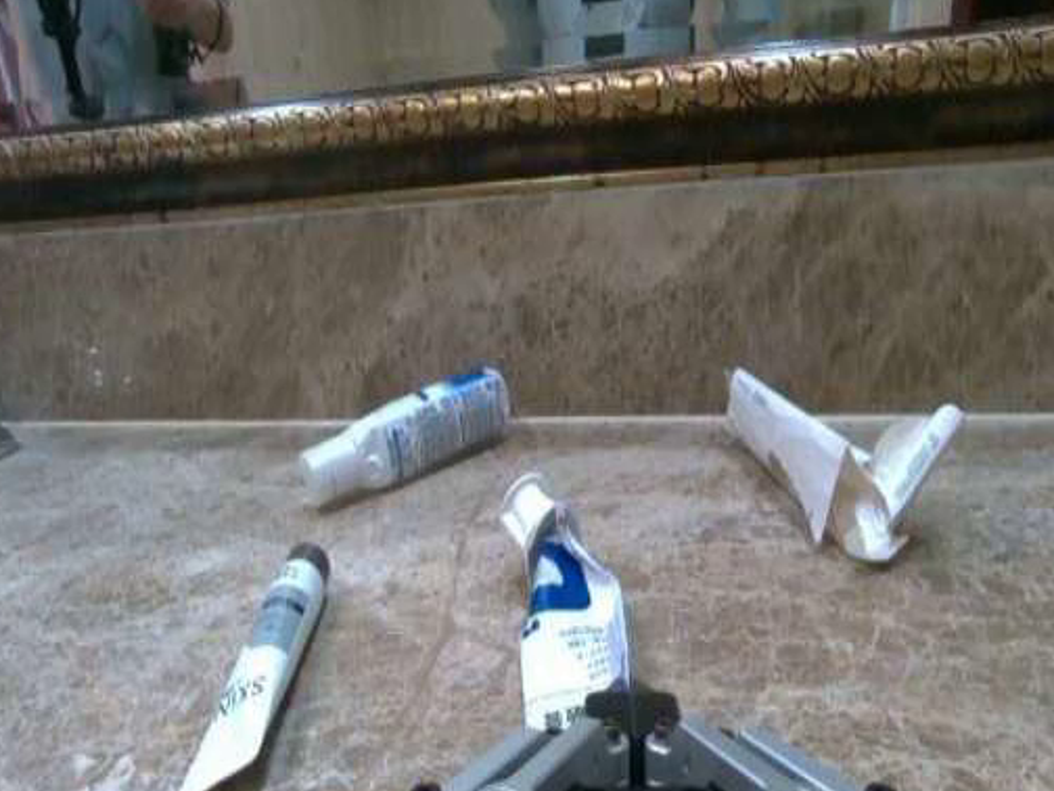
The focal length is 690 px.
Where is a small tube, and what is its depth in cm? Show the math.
Position in the image: (291, 605)
Edge pixels: (210, 789), (317, 548)
Size in the image = sqrt((317 - 210)^2 + (789 - 548)^2) = 264 px
Physical size ≈ 10.9 cm
Depth = focal length * physical size / size in the image = 690 * 10.9 / 264 = 28.5 cm
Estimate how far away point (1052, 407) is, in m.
0.445
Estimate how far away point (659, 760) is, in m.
0.177
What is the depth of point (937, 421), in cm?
30.4
